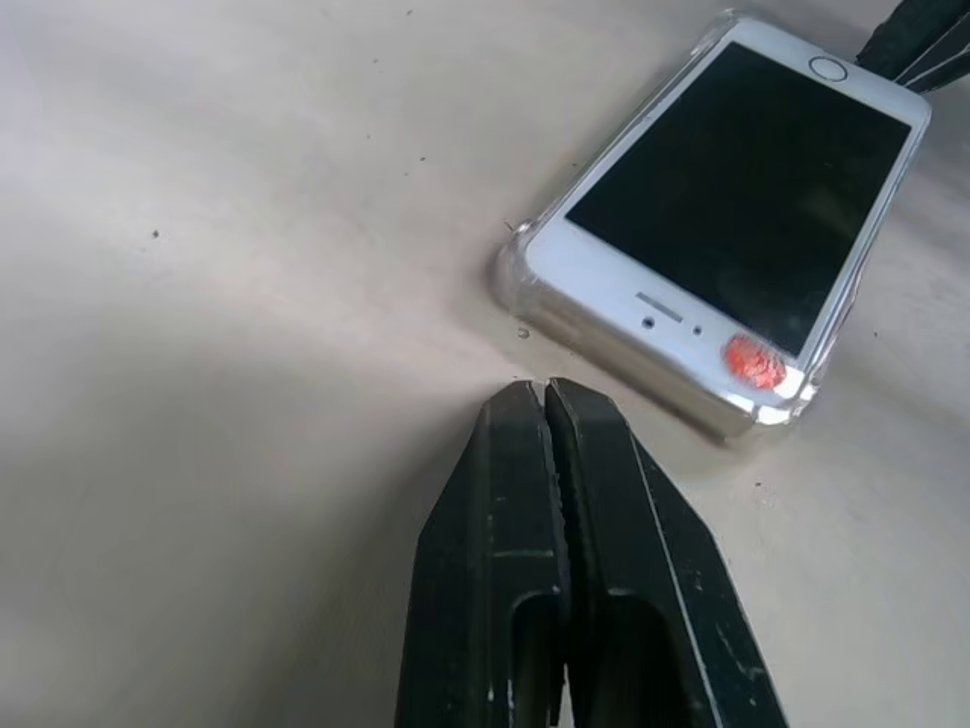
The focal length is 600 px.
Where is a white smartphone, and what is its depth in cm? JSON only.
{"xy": [694, 264], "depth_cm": 11.1}
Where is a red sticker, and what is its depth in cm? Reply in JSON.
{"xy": [755, 364], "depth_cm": 10.1}
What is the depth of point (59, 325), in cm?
9.7
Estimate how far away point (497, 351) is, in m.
0.108
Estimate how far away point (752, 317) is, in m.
0.106
